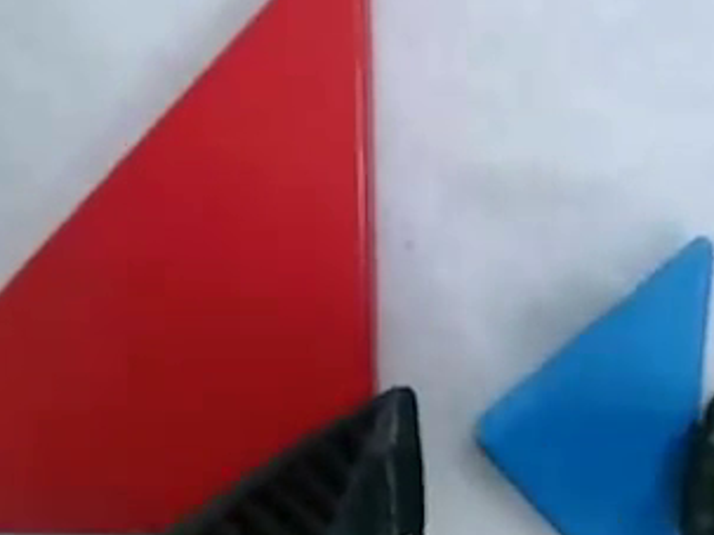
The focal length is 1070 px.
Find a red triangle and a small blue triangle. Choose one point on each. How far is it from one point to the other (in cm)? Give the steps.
Red triangle: pixel (187, 328), depth ≈ 12.9 cm
Small blue triangle: pixel (590, 434), depth ≈ 12.5 cm
Offset across the image ≈ 5.0 cm
Depth offset = 12.9 - 12.5 = 0.4 cm
Straight-line distance = √(offset across the image² + depth offset²) = √(5.0² + 0.4²) = 5.0 cm
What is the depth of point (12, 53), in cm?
12.7
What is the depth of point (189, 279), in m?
0.13
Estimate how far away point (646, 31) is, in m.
0.12
